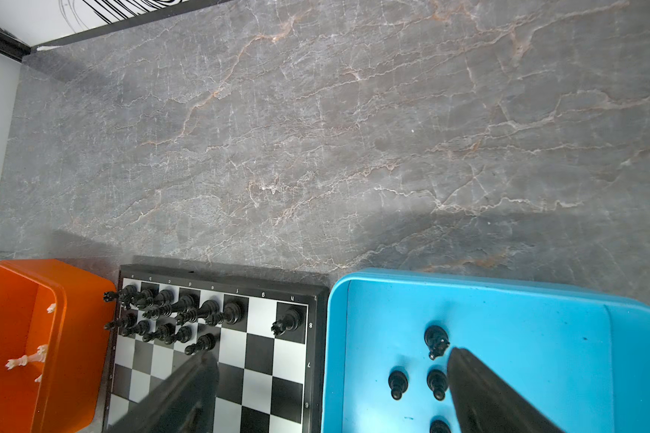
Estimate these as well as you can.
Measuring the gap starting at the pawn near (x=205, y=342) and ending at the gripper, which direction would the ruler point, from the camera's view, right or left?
Right.
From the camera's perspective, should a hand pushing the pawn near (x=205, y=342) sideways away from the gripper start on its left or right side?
Right.
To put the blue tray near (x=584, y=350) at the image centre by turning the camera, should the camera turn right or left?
Right.
